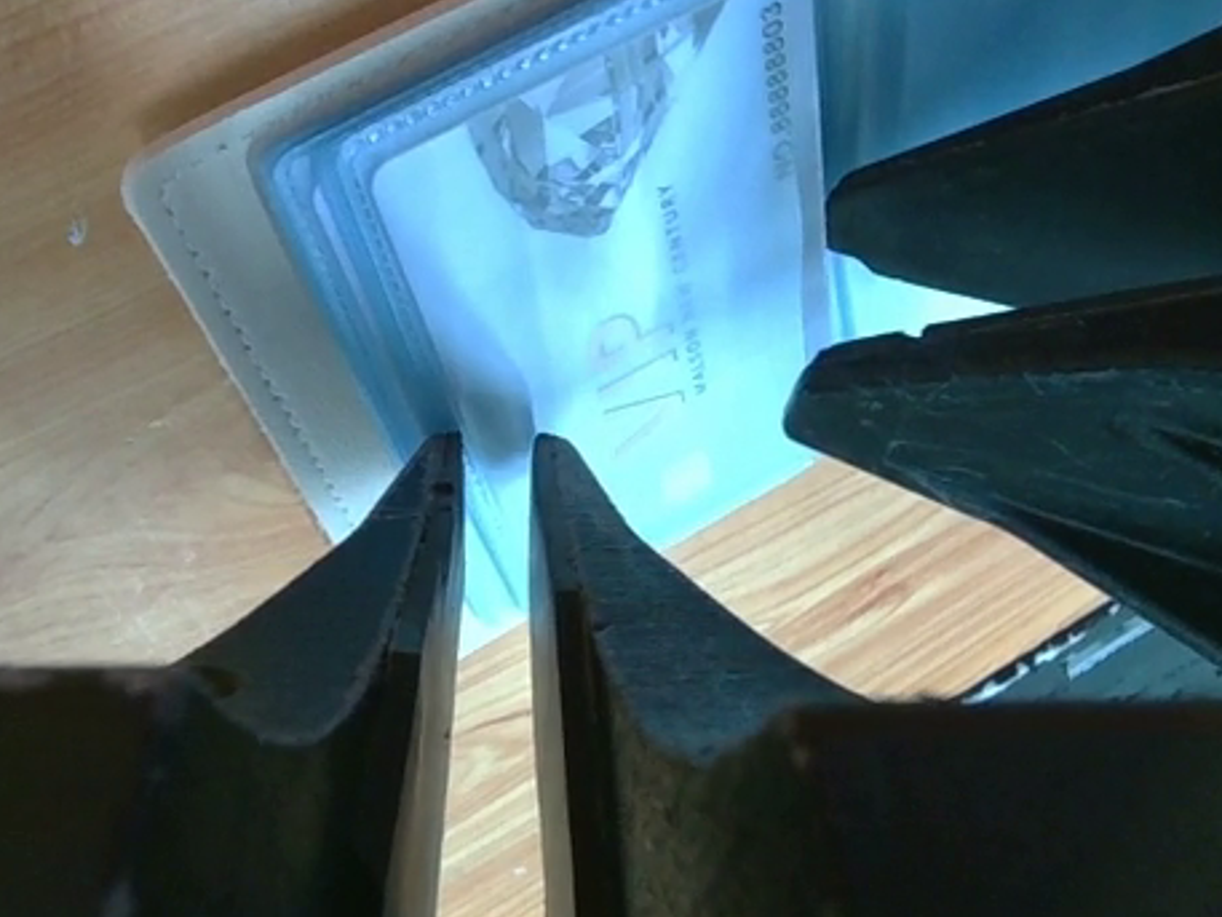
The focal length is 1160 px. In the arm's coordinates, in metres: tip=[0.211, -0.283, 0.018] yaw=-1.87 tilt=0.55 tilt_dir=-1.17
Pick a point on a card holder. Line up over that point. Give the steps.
Card holder: pixel (487, 225)
Where the gripper would land: (455, 401)
Error right in the picture ~ -0.002 m
Error up in the picture ~ 0.034 m
Picture right, in the arm's axes = (cos(yaw), sin(yaw)) = (cos(-1.87), sin(-1.87)) = (-0.295, -0.956)
Picture up, in the arm's axes = (-sin(yaw), cos(yaw)) = (0.956, -0.295)
Move = error right * picture right + error up * picture up = -0.002 * (-0.295, -0.956) + 0.034 * (0.956, -0.295) = (0.033, -0.008) m
Target = tip + move = (0.211, -0.283) + (0.033, -0.008) = (0.244, -0.291) m
Distance to move = sqrt(0.033**2 + (-0.008)**2) = 0.034 m
Lined up already (within 0.02 m)? 0.034 >= 0.02, so no
